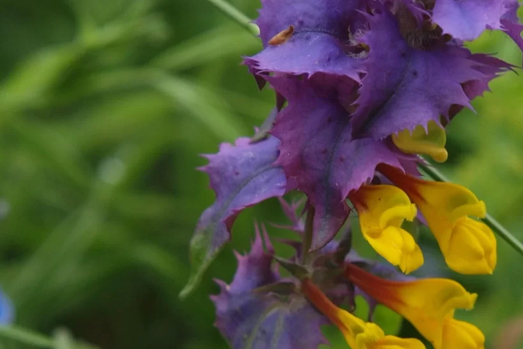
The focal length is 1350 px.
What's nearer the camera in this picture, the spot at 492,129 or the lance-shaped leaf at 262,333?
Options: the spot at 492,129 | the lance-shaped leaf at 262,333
the lance-shaped leaf at 262,333
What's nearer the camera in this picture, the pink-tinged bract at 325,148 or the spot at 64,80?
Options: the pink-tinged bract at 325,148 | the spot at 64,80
the pink-tinged bract at 325,148
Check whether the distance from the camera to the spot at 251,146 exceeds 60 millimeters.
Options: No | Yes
Yes
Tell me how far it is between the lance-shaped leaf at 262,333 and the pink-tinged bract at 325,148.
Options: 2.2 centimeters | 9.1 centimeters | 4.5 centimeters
2.2 centimeters
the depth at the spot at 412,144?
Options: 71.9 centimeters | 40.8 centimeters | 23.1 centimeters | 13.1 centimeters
13.1 centimeters
